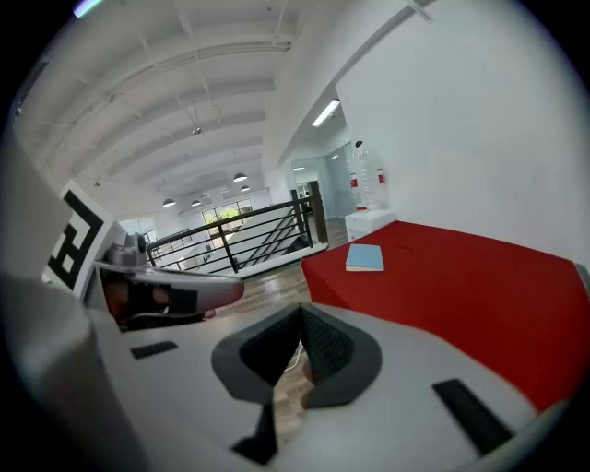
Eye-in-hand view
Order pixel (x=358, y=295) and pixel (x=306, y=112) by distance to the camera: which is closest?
pixel (x=358, y=295)

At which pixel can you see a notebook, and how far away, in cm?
(x=364, y=257), 57 centimeters

